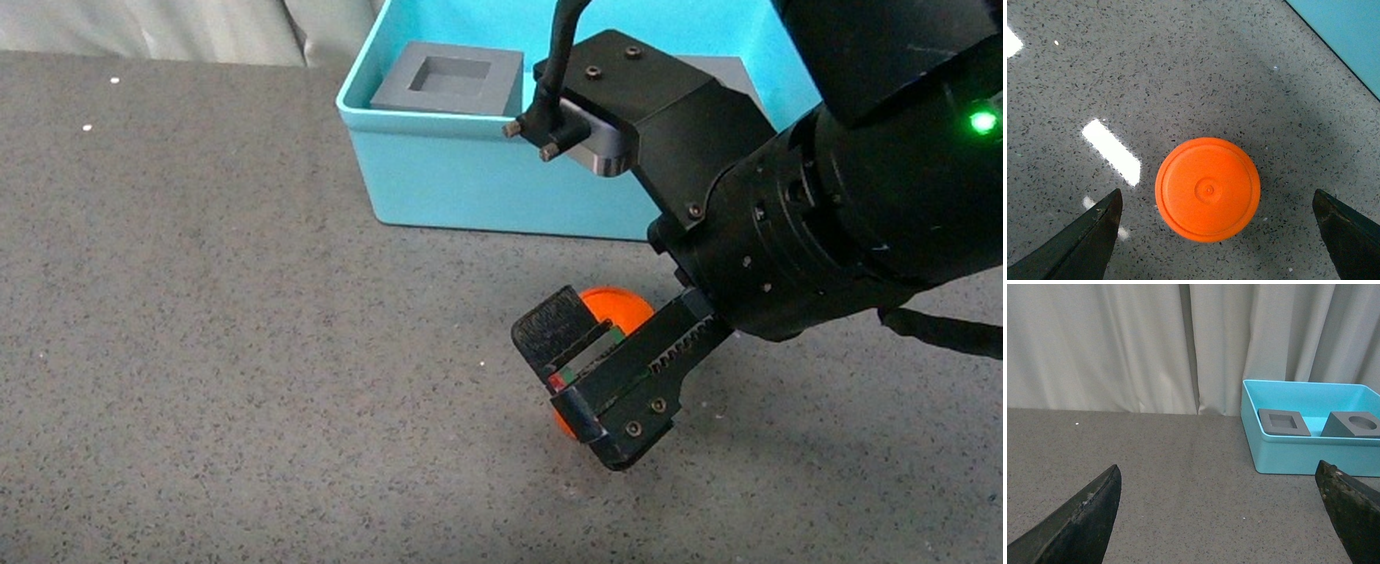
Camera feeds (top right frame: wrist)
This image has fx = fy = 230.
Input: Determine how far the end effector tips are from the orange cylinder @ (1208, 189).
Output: 0.4 centimetres
